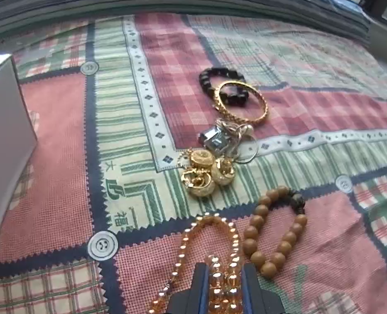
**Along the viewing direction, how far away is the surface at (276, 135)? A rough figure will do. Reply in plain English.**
27 centimetres.

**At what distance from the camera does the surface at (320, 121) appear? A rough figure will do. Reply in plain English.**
Close to 31 centimetres.

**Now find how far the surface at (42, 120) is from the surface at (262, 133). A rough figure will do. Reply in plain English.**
Estimated: 24 centimetres.

